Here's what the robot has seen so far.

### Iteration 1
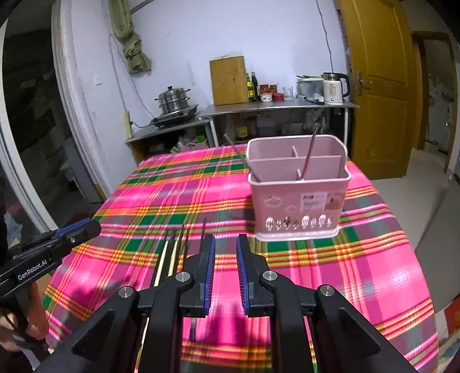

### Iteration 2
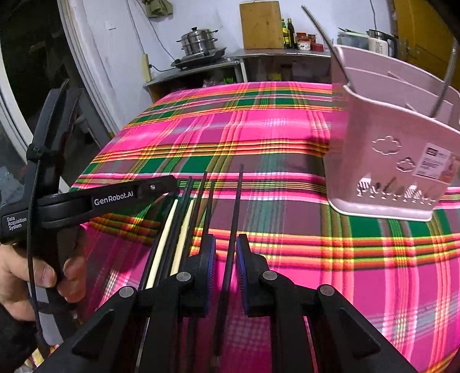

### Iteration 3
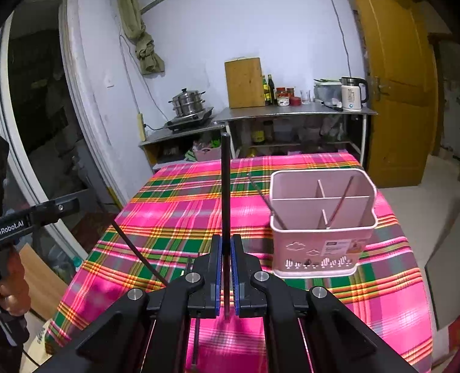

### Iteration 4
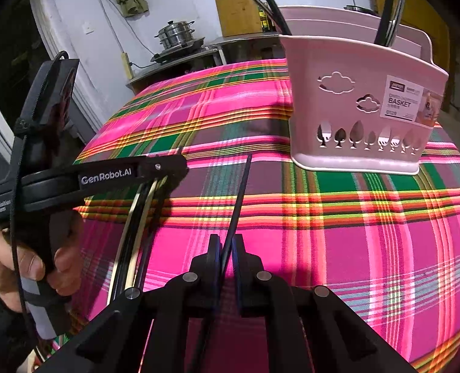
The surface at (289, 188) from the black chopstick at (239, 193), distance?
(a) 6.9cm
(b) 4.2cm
(b)
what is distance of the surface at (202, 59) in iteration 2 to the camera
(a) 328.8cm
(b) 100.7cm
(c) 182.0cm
(b)
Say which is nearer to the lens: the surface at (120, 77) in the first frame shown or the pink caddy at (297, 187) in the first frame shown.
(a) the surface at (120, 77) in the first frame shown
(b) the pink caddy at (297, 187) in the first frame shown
(b)
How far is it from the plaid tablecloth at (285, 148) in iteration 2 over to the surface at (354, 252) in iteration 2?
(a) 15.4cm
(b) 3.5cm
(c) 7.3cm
(a)
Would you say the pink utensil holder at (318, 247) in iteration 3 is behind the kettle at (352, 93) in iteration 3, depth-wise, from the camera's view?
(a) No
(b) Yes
(a)
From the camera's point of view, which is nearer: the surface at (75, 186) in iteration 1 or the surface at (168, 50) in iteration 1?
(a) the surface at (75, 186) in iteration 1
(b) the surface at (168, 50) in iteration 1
(b)
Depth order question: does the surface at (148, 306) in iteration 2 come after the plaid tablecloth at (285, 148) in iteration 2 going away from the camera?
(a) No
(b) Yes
(a)
